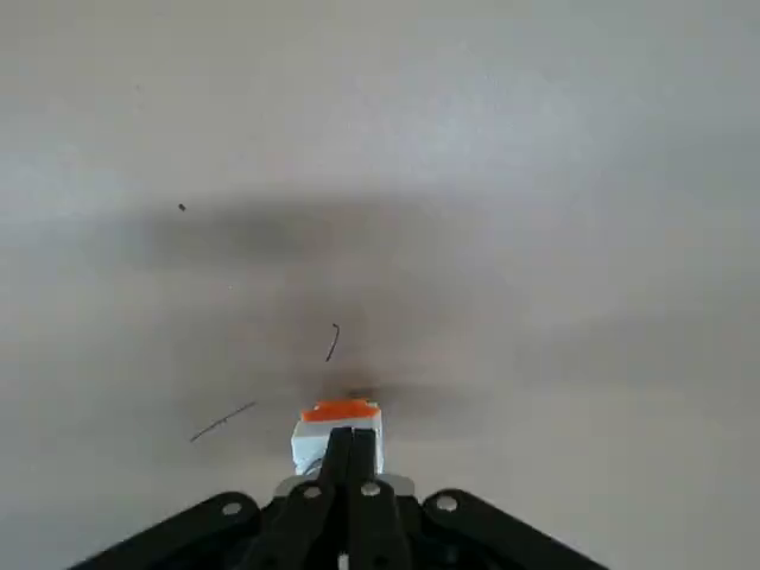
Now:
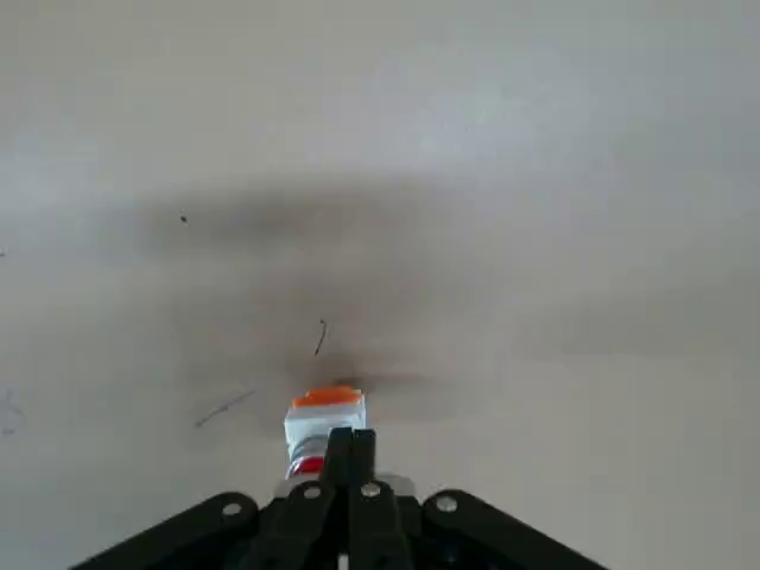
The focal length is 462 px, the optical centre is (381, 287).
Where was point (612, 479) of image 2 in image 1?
[649, 505]
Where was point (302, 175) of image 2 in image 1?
[315, 163]
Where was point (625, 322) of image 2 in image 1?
[668, 331]
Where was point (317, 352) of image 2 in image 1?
[328, 360]
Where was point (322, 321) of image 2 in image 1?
[334, 326]
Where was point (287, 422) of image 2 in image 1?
[295, 439]
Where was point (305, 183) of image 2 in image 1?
[319, 172]
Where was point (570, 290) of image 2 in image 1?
[609, 295]
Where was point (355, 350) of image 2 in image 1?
[370, 359]
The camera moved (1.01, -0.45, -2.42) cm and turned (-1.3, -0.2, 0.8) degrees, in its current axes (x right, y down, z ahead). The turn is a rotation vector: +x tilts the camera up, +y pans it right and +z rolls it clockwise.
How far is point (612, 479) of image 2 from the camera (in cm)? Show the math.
Match in image 1: (649, 505)
Lens distortion: small
Corrected for the turn = (649, 505) rotated by (1.3, 0.2, -0.8) degrees = (651, 489)
Parallax in x = 651 - 612 = 39 px
Pixels from centre = 651 - 381 = 270 px
Depth = (focal length * move right - pixels from centre * move ahead) / parallax = (462 * 1.01 - 270 * (-2.42)) / 39 = (466.62 - (-653.4)) / 39 = 1120.02 / 39 = 28.7 cm
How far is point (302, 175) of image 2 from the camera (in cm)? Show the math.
Match in image 1: (315, 163)
Lens distortion: small
Corrected for the turn = (315, 163) rotated by (1.3, 0.2, -0.8) degrees = (314, 153)
Parallax in y = 153 - 175 = -22 px
Pixels from centre = 153 - 287 = -134 px
Depth = (focal length * move down - pixels from centre * move ahead) / parallax = (462 * (-0.45) - (-134) * (-2.42)) / (-22) = (-207.9 - 324.28) / (-22) = -532.18 / (-22) = 24.2 cm
